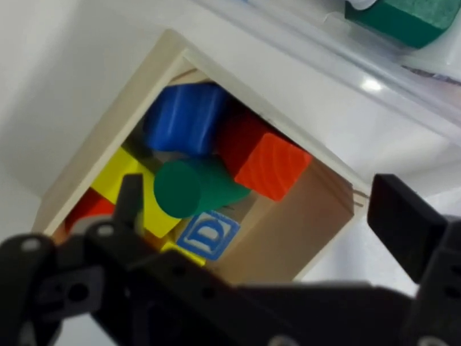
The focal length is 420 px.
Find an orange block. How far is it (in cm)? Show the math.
Position in the image: (273, 167)
Edges: (219, 128), (294, 184)
Size in the image = sqrt((294 - 219)^2 + (184 - 128)^2) = 94 px
True size: about 4.5 cm
Depth = focal length * true size / size in the image = 420 * 4.5 / 94 = 20.1 cm
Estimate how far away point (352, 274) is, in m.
0.310
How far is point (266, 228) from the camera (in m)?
0.261
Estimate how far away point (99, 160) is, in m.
0.183
